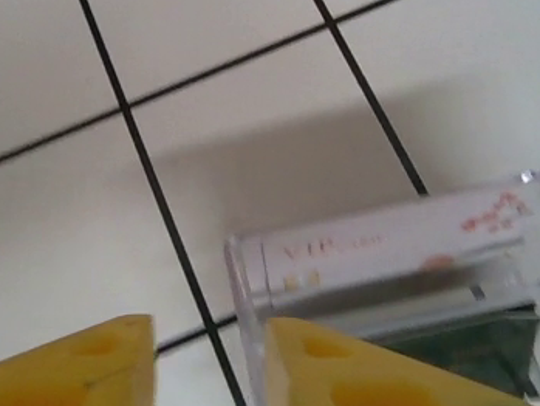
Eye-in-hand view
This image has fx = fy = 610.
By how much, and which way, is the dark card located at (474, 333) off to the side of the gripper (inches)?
Right by 3 inches.

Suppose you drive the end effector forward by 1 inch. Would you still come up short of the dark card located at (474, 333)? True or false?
True.

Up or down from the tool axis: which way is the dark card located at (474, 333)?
Down.

